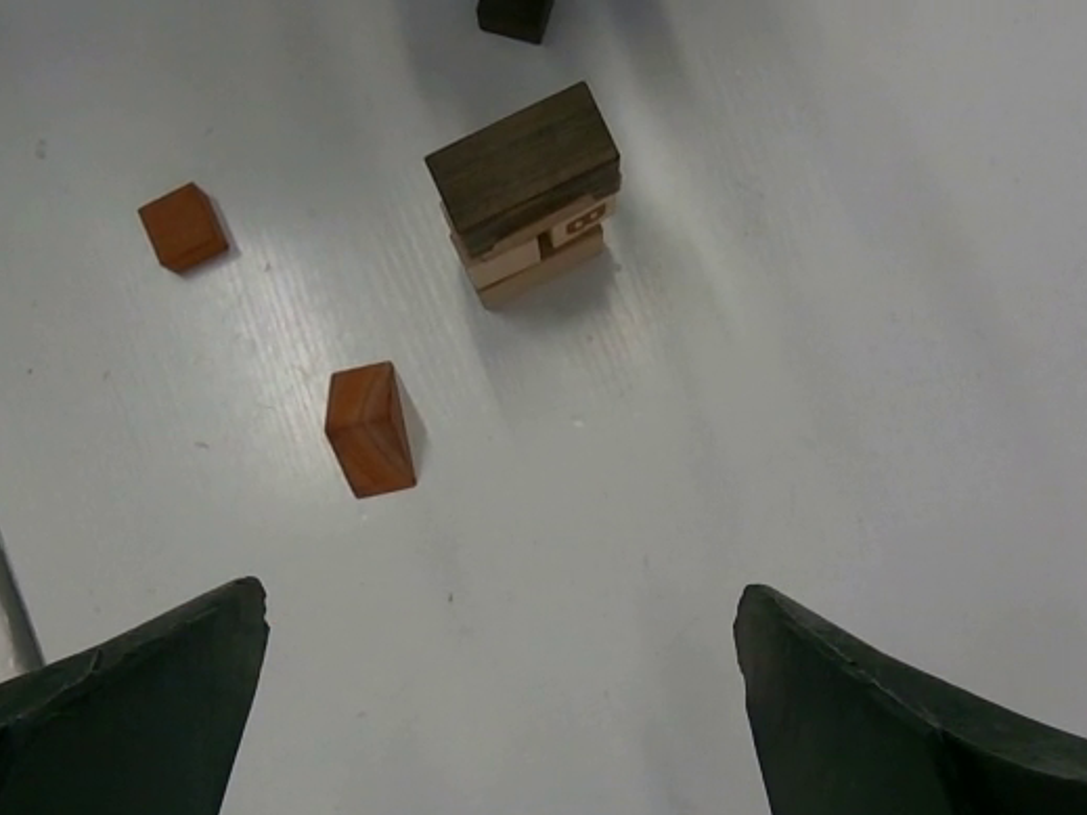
Planning a pinch grasp on the dark top block at <549, 156>: how wide is it? Roughly is fine.
Answer:
3 cm.
What's the camera's distance to the dark top block at <549, 156>? Roughly is fine.
Answer:
27 cm.
longest dimension the dark top block at <549, 156>
Roughly is fine.
Answer:
6 cm.
